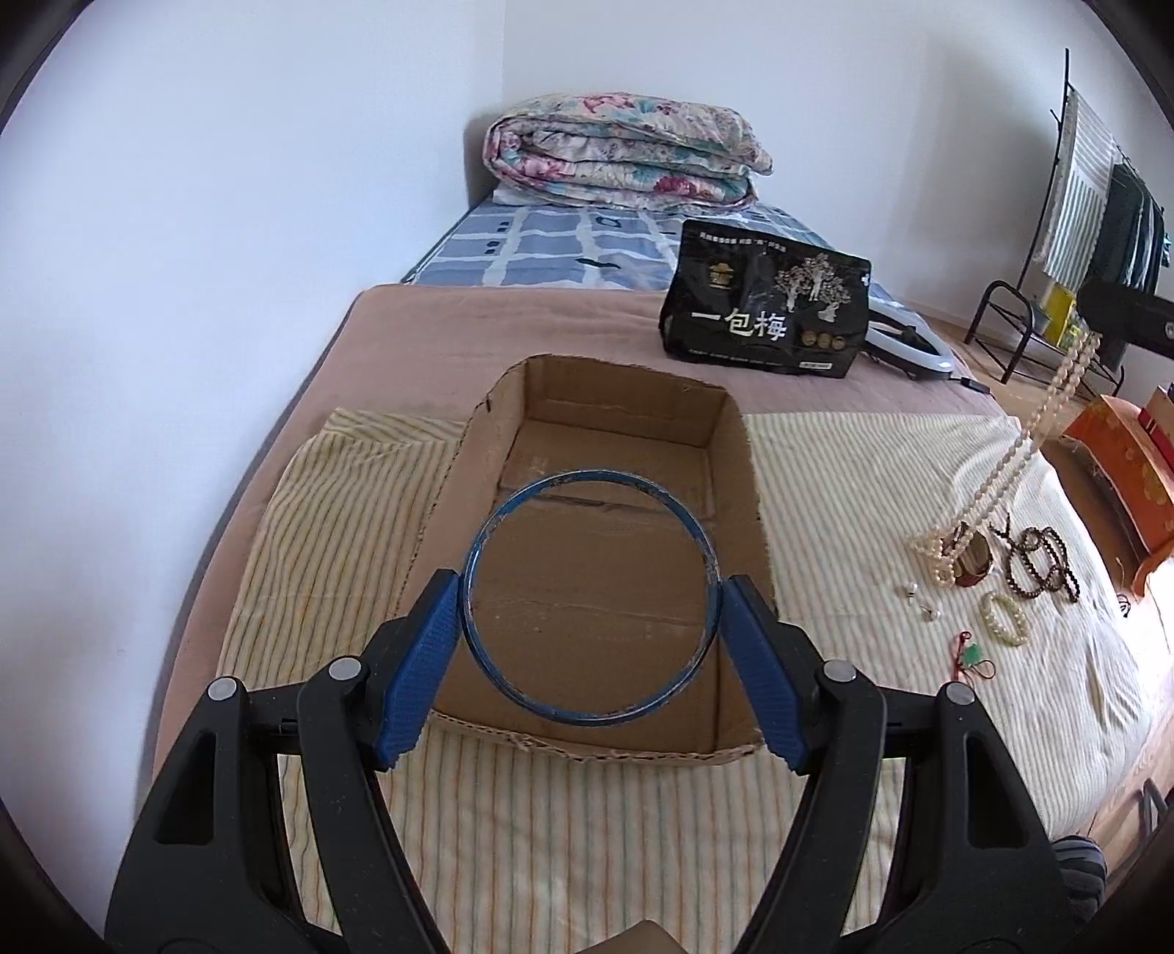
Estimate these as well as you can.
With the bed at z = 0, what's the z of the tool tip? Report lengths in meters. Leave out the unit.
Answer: 0.129
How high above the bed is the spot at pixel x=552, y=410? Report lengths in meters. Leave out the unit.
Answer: 0.016
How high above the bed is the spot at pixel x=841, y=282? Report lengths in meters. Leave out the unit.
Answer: 0.107
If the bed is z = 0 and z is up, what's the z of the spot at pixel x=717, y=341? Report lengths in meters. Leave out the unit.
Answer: 0.021
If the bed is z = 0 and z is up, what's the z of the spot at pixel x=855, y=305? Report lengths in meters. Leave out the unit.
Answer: 0.087
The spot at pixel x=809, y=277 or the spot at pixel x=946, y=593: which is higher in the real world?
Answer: spot at pixel x=809, y=277
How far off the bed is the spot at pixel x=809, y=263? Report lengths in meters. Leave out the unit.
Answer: 0.119
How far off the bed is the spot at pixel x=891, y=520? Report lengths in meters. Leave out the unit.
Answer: 0.000
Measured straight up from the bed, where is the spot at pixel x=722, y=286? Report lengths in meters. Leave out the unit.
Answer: 0.078
